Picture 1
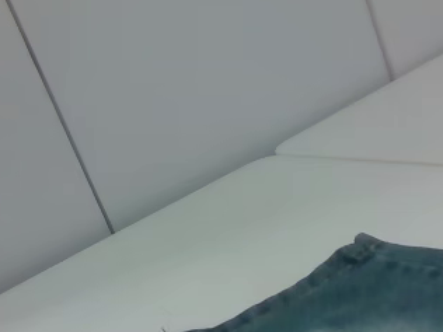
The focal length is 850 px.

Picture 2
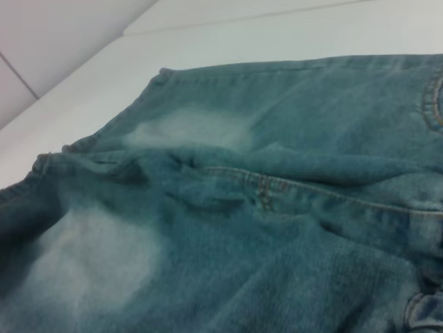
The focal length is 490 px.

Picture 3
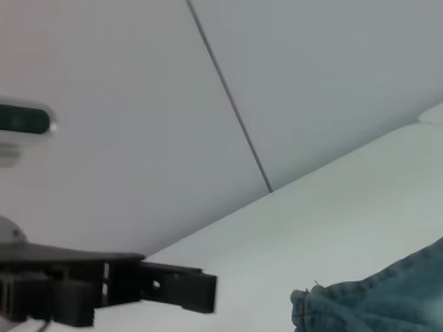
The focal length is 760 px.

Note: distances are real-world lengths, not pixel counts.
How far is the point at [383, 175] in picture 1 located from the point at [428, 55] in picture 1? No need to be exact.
351 millimetres
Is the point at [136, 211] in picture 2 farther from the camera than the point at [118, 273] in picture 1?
No
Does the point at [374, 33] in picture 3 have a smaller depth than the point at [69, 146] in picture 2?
No
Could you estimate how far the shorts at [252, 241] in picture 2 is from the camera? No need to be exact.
313 millimetres
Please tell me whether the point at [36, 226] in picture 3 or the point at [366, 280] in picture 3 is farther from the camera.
The point at [36, 226] in picture 3
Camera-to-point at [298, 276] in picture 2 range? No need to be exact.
273 millimetres
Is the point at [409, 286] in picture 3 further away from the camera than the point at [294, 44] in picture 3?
No
